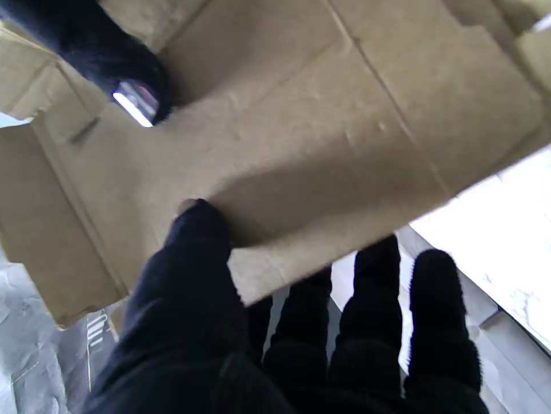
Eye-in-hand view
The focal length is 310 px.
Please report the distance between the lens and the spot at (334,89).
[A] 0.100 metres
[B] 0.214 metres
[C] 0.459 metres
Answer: [A] 0.100 metres
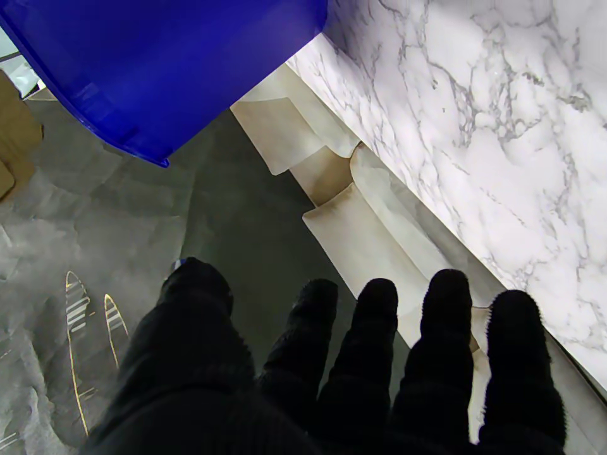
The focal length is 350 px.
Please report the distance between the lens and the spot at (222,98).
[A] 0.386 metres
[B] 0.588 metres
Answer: [A] 0.386 metres
